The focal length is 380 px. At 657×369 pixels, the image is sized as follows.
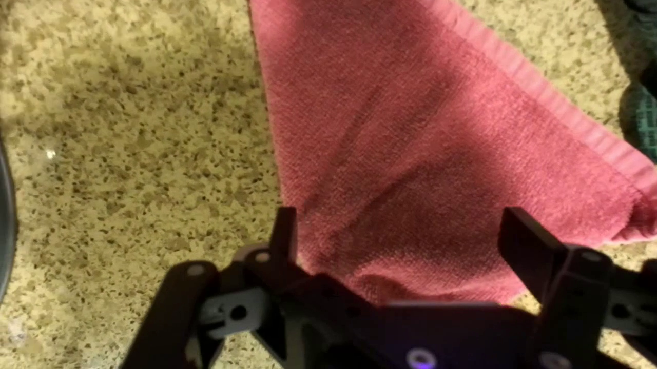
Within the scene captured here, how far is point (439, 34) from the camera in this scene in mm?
190

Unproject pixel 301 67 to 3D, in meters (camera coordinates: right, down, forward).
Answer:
(-0.014, -0.056, 0.178)

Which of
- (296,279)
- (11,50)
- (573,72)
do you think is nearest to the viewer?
(296,279)

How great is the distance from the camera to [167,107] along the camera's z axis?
19.1cm

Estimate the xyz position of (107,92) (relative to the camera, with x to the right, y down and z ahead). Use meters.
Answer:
(-0.111, -0.046, 0.187)

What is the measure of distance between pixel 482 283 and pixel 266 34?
0.16m

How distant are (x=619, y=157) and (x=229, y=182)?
210 mm

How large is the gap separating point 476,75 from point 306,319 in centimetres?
15.7

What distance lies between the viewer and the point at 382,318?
82 millimetres

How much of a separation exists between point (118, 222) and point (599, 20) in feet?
0.90

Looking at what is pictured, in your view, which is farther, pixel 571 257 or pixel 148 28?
pixel 148 28

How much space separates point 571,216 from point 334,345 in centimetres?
16.7

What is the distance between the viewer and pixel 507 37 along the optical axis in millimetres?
197

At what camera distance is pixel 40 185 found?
0.631 ft

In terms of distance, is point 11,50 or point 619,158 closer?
point 11,50

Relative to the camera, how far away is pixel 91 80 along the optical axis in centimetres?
18.6

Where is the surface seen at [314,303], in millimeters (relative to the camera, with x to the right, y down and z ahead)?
(-4, 27, 87)

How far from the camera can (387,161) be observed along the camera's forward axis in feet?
0.62

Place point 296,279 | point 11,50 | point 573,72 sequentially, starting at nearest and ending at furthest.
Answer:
point 296,279
point 11,50
point 573,72

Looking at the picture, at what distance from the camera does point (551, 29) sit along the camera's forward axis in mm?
198

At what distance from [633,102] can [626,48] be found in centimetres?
2.9

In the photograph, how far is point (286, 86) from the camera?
0.578ft

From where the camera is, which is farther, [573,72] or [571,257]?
[573,72]
